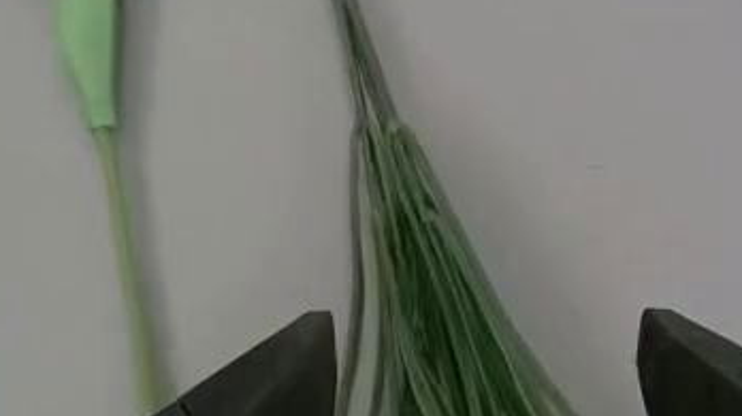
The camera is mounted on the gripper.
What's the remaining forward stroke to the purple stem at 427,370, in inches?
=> 2.5 in.
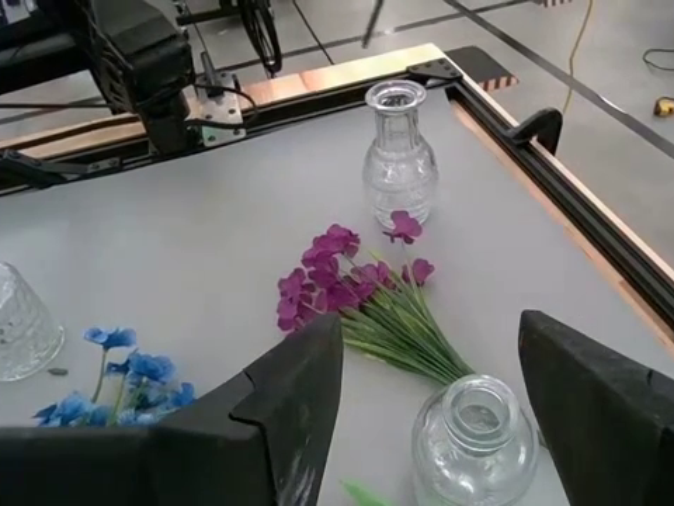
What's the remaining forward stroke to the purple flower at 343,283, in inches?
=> 10.6 in.
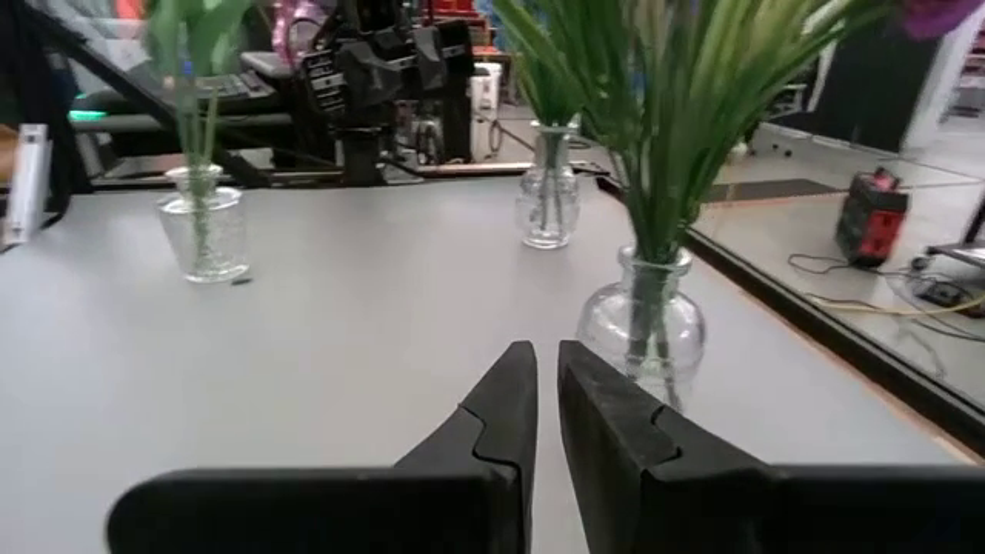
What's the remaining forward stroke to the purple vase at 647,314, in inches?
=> 5.2 in.
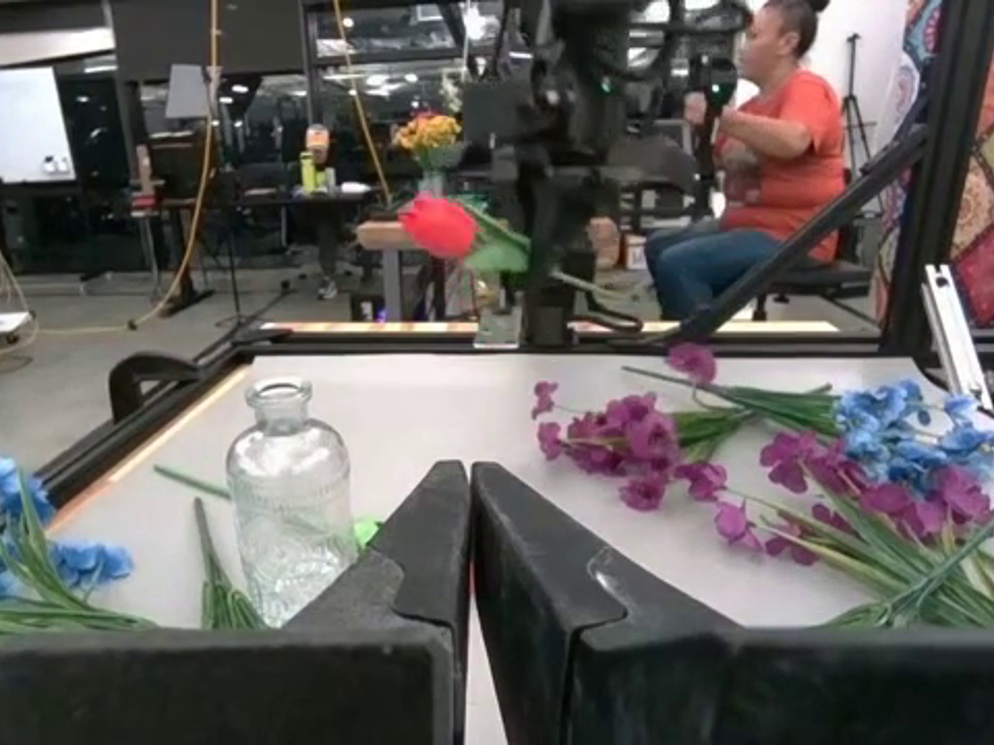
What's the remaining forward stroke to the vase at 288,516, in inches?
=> 8.1 in.
